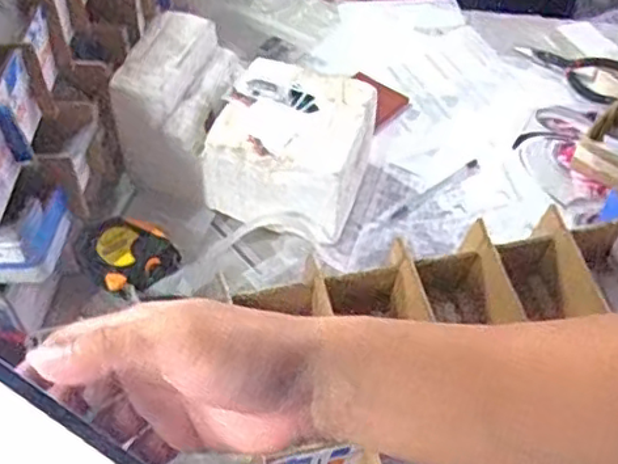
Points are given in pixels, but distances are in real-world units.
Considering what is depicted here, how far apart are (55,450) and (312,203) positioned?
428 mm

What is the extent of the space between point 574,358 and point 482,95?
63.9cm

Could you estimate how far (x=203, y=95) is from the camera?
2.405 ft

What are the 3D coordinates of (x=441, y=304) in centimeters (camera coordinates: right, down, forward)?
(12.4, 6.8, 67.9)

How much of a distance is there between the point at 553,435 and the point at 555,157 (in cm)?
58.3

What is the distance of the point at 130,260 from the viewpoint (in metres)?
0.684

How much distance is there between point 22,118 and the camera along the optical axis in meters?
0.591

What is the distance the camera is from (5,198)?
1.811 feet

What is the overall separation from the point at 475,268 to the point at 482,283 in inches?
0.61

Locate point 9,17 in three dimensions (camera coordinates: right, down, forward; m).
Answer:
(-0.245, -0.175, 0.592)

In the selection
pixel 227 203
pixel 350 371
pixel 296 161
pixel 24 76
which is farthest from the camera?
pixel 227 203

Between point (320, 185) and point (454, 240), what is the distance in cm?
17.5

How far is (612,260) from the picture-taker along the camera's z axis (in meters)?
0.722

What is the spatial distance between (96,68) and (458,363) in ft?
1.591

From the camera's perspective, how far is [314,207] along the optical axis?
0.704 meters

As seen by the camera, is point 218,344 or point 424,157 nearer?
point 218,344

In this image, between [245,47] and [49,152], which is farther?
[245,47]

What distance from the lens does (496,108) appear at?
0.914m

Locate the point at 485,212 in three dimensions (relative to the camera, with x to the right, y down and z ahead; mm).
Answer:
(191, -21, 794)

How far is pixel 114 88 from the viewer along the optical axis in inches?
26.74

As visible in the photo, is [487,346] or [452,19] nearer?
[487,346]

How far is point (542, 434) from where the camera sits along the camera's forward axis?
33.0 cm

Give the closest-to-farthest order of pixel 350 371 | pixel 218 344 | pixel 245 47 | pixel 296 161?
pixel 218 344, pixel 350 371, pixel 296 161, pixel 245 47
